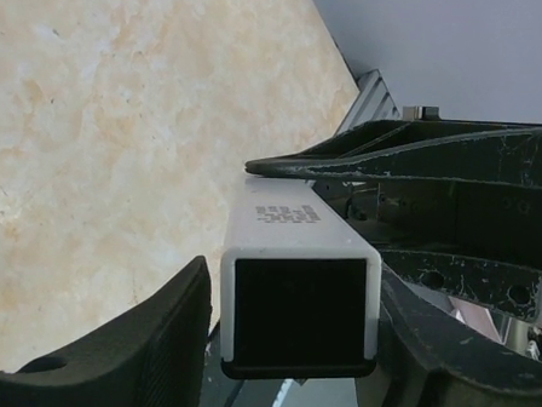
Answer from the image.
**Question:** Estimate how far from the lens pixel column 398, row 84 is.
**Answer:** About 84.2 cm

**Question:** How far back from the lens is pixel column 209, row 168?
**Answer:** About 55.3 cm

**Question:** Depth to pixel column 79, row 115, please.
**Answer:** About 44.8 cm

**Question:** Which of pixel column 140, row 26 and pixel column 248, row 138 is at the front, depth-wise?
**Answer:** Pixel column 140, row 26

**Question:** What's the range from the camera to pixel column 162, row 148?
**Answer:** About 51.0 cm

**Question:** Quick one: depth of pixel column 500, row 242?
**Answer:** About 20.2 cm

